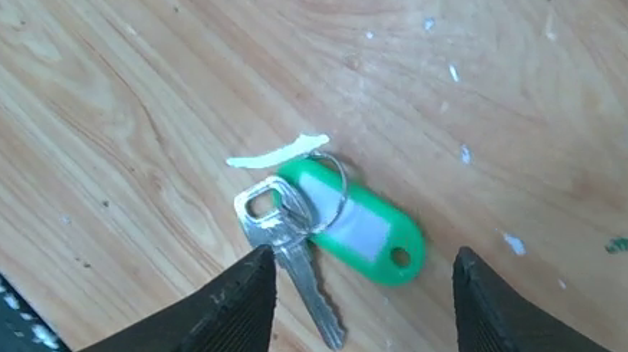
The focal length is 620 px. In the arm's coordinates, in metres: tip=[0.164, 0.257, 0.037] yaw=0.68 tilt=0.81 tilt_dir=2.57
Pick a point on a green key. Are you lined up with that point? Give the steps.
Green key: pixel (374, 236)
Going straight down, the gripper lands at: (388, 244)
Offset right in the picture ≈ -0.004 m
Offset up in the picture ≈ 0.002 m
Picture right, in the arm's axes = (cos(yaw), sin(yaw)) = (cos(0.68), sin(0.68)) = (0.778, 0.629)
Picture up, in the arm's axes = (-sin(yaw), cos(yaw)) = (-0.629, 0.778)
Move = offset right × picture right + offset up × picture up = -0.004 × (0.778, 0.629) + 0.002 × (-0.629, 0.778) = (-0.004, -0.001) m
Target = tip + move = (0.164, 0.257) + (-0.004, -0.001) = (0.160, 0.256) m
Length of the move = √((-0.004)² + (-0.001)²) = 0.004 m
Lined up (within 0.02 m)? 0.004 < 0.02, so yes
